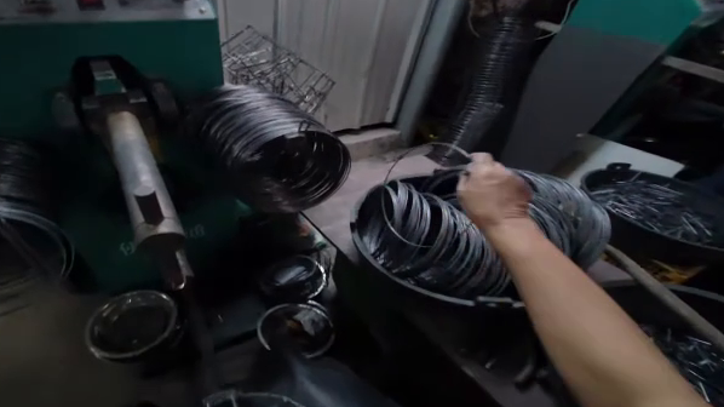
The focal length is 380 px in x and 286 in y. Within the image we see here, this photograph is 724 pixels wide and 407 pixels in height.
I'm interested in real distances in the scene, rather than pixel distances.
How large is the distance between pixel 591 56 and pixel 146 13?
149.1cm

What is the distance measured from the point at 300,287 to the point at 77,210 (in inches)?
25.59

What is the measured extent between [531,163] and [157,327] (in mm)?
1602

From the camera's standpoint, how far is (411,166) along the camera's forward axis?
3.630ft

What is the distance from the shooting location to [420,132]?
6.602 feet

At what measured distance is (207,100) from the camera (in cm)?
55.5

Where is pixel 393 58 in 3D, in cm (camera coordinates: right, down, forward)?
(13.0, -78.4, 151.3)

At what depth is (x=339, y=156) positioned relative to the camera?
21.77 inches

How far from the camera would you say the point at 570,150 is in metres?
1.649

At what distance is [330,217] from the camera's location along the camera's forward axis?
818 millimetres

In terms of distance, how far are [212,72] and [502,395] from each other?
750mm

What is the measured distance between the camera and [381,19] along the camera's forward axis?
4.366 feet

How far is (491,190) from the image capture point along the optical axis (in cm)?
41.7

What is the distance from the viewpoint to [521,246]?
0.392 meters

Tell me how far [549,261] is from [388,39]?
4.593ft

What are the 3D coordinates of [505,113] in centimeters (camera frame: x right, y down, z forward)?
(61.3, -52.3, 171.9)

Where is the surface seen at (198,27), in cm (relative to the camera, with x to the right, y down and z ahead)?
(-23.8, -34.1, 49.8)

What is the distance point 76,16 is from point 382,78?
4.238 feet
